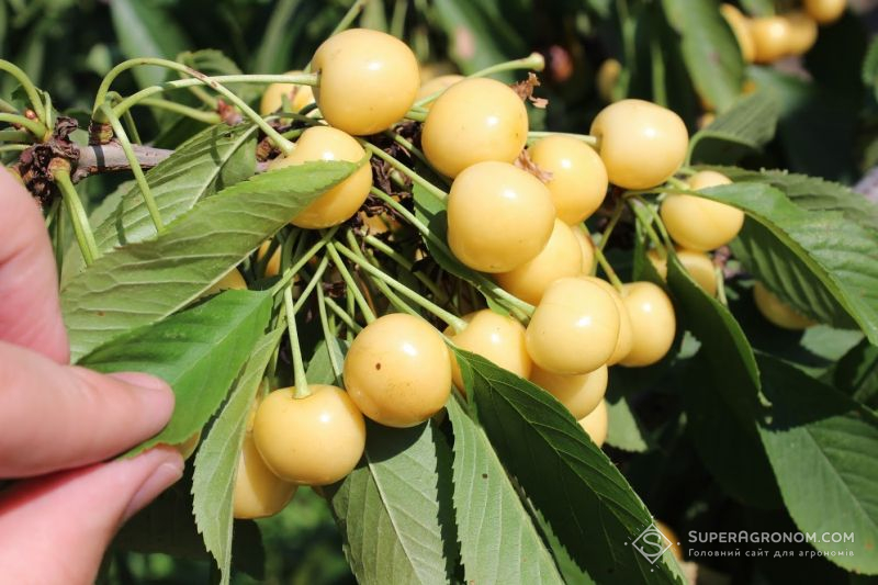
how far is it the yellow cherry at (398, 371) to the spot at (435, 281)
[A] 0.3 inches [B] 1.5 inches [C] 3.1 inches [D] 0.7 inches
[B]
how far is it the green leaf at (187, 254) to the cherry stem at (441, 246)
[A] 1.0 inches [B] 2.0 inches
[B]
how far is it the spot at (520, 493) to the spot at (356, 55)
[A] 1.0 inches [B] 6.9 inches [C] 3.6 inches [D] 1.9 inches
[C]
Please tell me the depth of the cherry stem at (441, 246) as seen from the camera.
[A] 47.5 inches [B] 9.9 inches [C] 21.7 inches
[B]
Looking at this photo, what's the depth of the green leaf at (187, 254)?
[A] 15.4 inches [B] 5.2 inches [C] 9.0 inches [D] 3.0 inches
[C]
